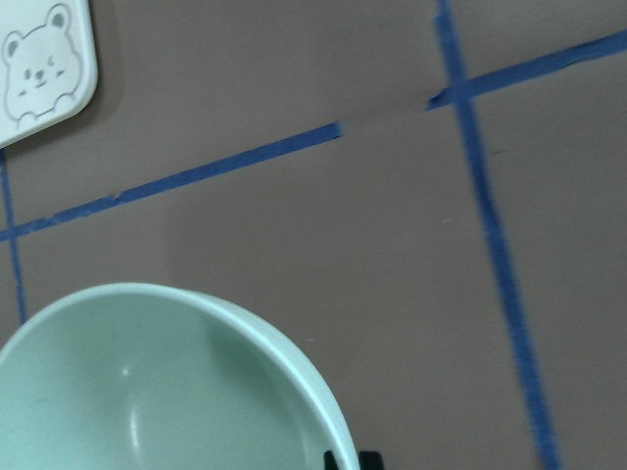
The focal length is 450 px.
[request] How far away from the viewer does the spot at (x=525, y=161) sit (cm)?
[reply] approx. 23.2 cm
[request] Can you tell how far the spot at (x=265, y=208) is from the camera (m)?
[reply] approx. 0.298 m
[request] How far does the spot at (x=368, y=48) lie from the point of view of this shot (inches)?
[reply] approx. 10.5 in
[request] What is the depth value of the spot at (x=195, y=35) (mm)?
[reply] approx. 323 mm
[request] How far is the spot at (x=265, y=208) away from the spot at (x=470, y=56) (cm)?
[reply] approx. 15.1 cm
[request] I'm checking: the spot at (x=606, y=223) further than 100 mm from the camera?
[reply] yep
